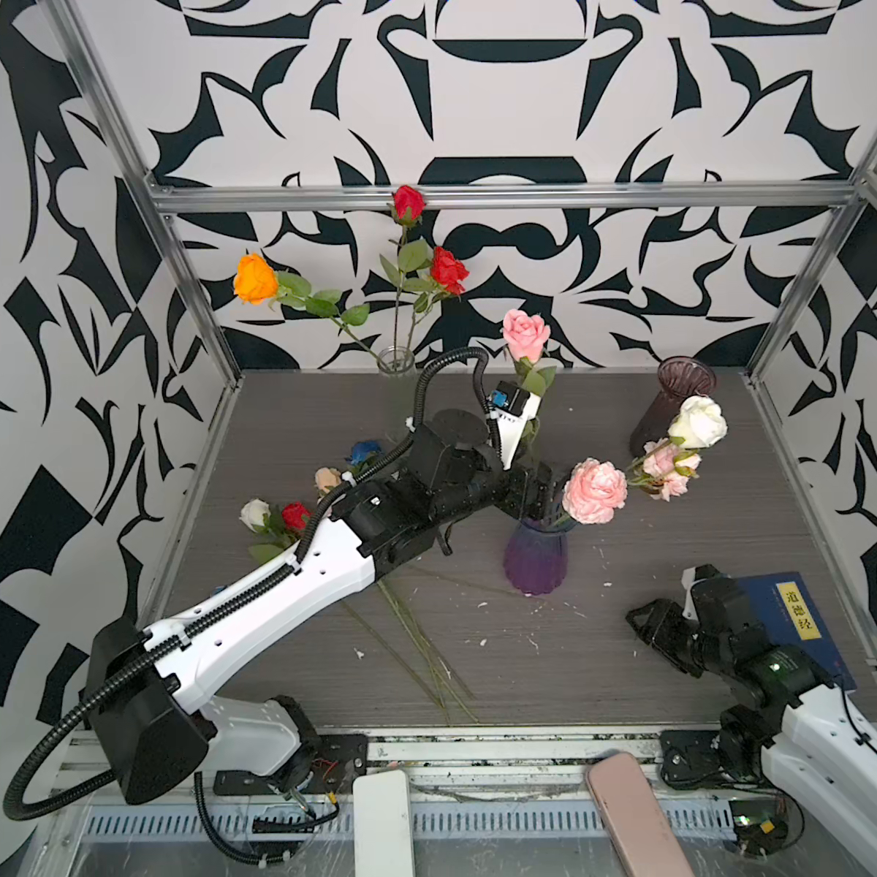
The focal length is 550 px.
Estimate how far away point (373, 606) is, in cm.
90.9
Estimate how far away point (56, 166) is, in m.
0.761
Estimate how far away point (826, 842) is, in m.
0.698
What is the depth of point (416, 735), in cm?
78.9
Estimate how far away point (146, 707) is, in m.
0.386
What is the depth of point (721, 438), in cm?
59.8
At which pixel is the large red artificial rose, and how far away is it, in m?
(449, 272), 0.931 m
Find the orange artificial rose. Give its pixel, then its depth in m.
(256, 278), 0.773 m
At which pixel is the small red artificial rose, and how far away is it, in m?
(408, 206), 0.895 m
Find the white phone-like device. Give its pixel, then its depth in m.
(383, 834), 0.661 m
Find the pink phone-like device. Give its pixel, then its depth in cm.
(645, 843), 67.7 cm
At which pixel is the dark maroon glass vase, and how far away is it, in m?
(682, 378), 0.987 m
